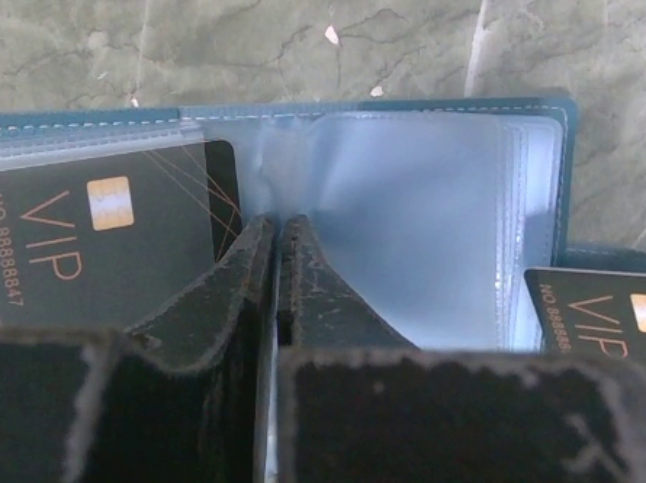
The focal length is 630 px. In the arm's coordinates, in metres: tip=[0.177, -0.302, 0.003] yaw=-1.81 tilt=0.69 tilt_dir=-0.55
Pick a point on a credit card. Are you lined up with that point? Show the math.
Credit card: pixel (106, 228)
Going straight down, the gripper lands at: (277, 219)
Gap right in the image: about -0.039 m
Gap up in the image: about 0.005 m
Image right, in the arm's axes = (cos(yaw), sin(yaw)) = (cos(-1.81), sin(-1.81)) = (-0.237, -0.972)
Image up, in the arm's axes = (-sin(yaw), cos(yaw)) = (0.972, -0.237)
Move = gap right * image right + gap up * image up = -0.039 * (-0.237, -0.972) + 0.005 * (0.972, -0.237) = (0.014, 0.037) m
Target = tip + move = (0.177, -0.302) + (0.014, 0.037) = (0.191, -0.265) m
Distance to move = sqrt(0.014^2 + 0.037^2) = 0.040 m
Lined up (within 0.02 m)? 0.040 >= 0.02, so no
